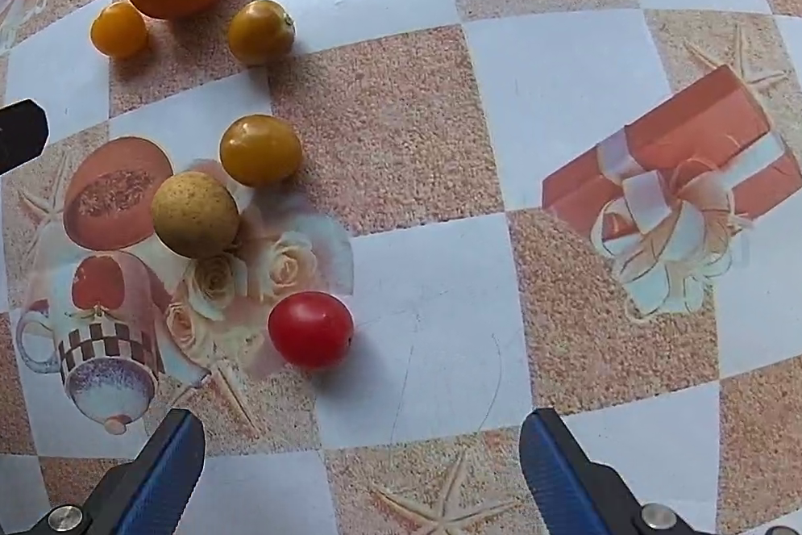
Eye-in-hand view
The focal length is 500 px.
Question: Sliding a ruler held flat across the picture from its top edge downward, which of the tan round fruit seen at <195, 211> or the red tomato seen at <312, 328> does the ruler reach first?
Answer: the tan round fruit

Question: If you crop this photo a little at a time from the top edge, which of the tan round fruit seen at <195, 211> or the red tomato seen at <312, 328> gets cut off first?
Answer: the tan round fruit

